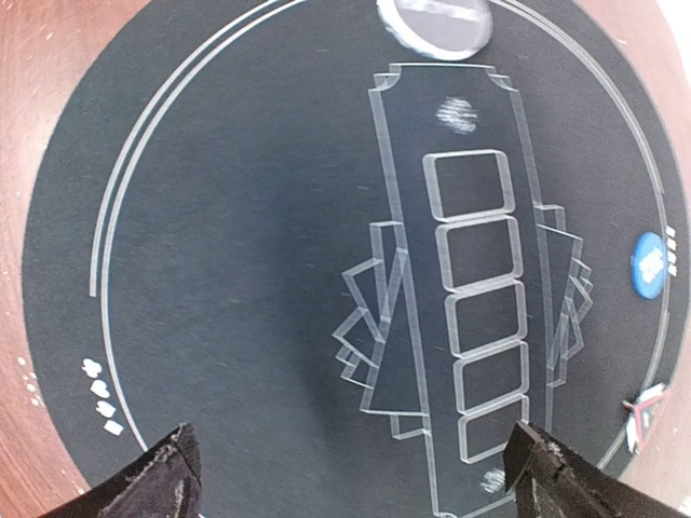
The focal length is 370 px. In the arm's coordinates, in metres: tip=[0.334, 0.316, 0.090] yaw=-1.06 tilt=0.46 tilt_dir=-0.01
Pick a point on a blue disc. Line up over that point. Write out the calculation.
Blue disc: pixel (649, 258)
Where the gripper would land: (317, 372)
Offset right in the picture ≈ 0.245 m
Offset up in the picture ≈ 0.047 m
Picture right, in the arm's axes = (cos(yaw), sin(yaw)) = (cos(-1.06), sin(-1.06)) = (0.489, -0.872)
Picture up, in the arm's axes = (-sin(yaw), cos(yaw)) = (0.872, 0.489)
Move = offset right × picture right + offset up × picture up = 0.245 × (0.489, -0.872) + 0.047 × (0.872, 0.489) = (0.161, -0.191) m
Target = tip + move = (0.334, 0.316) + (0.161, -0.191) = (0.495, 0.125) m
Distance to move = √(0.161² + (-0.191)²) = 0.250 m
Lined up before moving (within 0.02 m)? 0.250 ≥ 0.02, so no
